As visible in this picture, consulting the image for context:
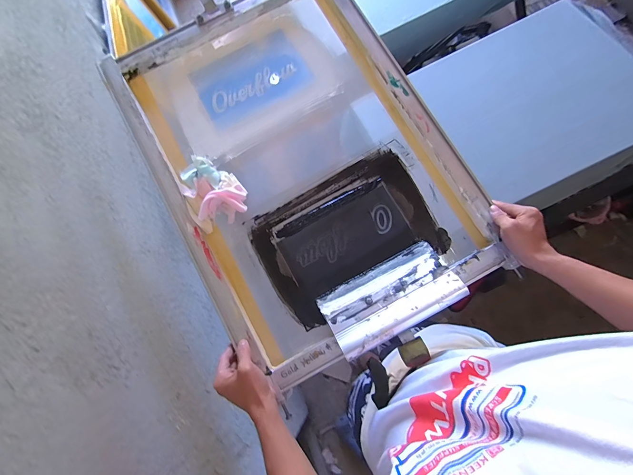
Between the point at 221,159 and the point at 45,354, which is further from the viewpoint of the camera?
the point at 221,159

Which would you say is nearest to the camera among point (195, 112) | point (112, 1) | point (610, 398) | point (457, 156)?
point (610, 398)

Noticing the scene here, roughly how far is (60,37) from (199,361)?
95.2 centimetres

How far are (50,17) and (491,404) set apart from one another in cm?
129.4

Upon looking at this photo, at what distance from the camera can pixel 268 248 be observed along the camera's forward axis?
0.56 meters

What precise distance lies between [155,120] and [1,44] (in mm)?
328

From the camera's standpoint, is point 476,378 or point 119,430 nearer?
point 476,378

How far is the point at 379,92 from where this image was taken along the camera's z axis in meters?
0.60

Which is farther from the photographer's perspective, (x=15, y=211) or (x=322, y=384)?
(x=322, y=384)

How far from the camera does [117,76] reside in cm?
60.4

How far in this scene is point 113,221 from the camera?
656 mm

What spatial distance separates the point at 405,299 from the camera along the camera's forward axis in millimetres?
494

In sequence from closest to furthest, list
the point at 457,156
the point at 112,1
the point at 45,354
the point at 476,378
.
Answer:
the point at 476,378 < the point at 45,354 < the point at 457,156 < the point at 112,1

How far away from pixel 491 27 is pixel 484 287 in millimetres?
1338

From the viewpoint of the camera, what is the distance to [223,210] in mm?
568

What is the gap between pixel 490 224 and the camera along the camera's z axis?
1.749 ft

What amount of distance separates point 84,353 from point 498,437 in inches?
21.53

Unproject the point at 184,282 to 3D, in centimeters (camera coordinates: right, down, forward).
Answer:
(-36.9, 12.7, 82.0)

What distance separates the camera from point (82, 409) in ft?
1.32

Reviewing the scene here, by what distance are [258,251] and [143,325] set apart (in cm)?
28.9

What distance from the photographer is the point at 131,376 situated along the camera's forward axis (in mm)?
506

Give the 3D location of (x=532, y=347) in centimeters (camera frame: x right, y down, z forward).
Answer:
(23.0, 11.8, 31.2)

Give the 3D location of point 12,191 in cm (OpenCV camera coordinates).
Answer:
(-47.5, -7.2, 45.7)
